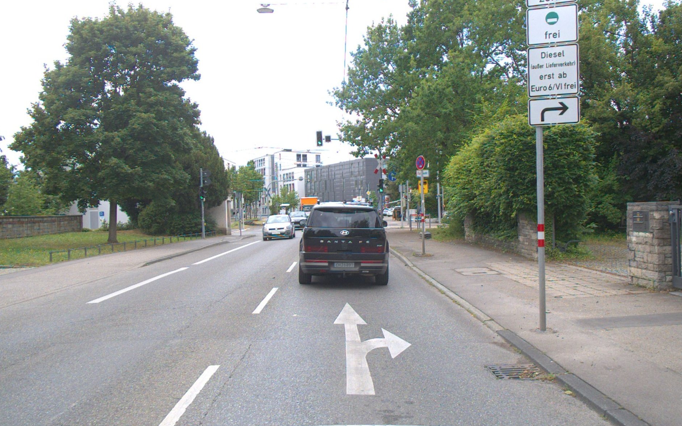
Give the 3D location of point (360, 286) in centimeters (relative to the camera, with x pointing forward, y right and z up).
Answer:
(1201, 40, -145)

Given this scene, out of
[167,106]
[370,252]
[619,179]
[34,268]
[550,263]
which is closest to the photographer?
[370,252]

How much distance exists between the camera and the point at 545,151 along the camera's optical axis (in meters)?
15.1

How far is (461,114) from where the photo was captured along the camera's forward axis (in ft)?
90.2

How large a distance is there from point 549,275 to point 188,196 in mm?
31544

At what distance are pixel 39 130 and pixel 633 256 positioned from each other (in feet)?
87.8

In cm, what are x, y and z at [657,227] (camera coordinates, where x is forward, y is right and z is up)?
(976, 533, -23)

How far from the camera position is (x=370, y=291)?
449 inches

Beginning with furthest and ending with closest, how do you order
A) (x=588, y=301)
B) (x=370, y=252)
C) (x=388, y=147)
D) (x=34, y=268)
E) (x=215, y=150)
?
1. (x=215, y=150)
2. (x=388, y=147)
3. (x=34, y=268)
4. (x=370, y=252)
5. (x=588, y=301)

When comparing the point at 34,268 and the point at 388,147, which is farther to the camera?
the point at 388,147

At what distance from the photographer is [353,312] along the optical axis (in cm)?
891

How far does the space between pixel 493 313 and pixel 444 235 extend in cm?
1714

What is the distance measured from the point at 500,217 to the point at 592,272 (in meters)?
4.89

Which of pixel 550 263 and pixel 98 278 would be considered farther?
pixel 98 278

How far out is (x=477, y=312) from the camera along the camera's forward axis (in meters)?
8.81

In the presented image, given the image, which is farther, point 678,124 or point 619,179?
point 619,179

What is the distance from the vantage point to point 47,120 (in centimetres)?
2673

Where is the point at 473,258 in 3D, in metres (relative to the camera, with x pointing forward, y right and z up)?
(16.76, 3.81, -1.25)

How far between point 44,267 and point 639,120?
2031 centimetres

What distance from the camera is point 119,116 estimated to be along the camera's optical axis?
27.7m

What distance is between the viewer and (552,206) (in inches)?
613

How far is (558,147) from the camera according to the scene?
14.8 m

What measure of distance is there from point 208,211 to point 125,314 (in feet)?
120
